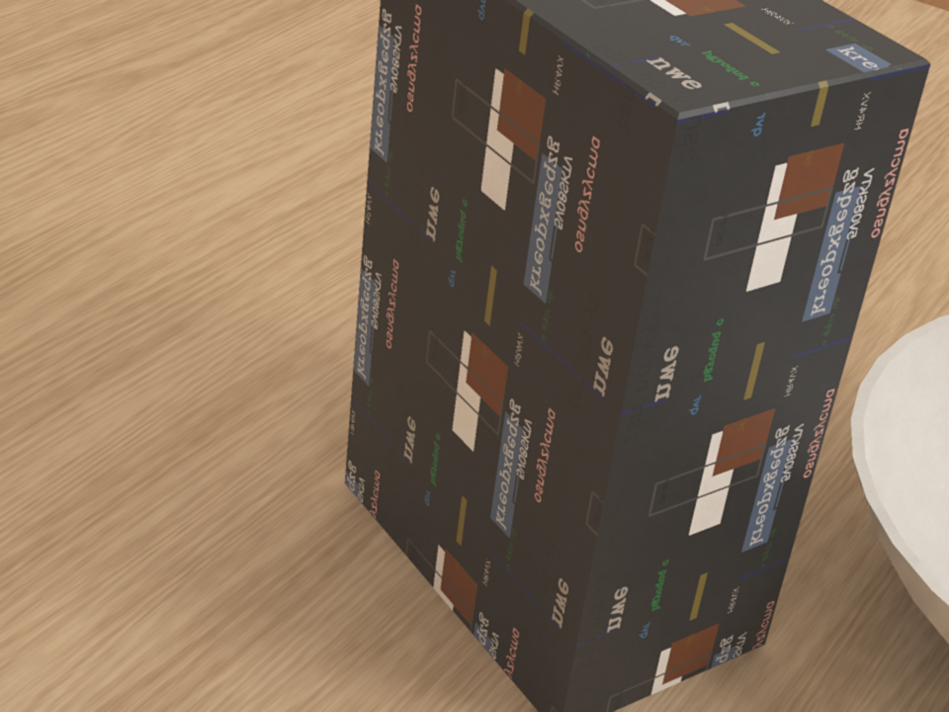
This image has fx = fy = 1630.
1. depth from camera for the point at (625, 677)
Round it.
That's 0.37 m.
2. depth from camera for the point at (814, 428)
Round it.
That's 0.35 m.
3. depth from camera for the point at (400, 230)
Round it.
That's 0.37 m.
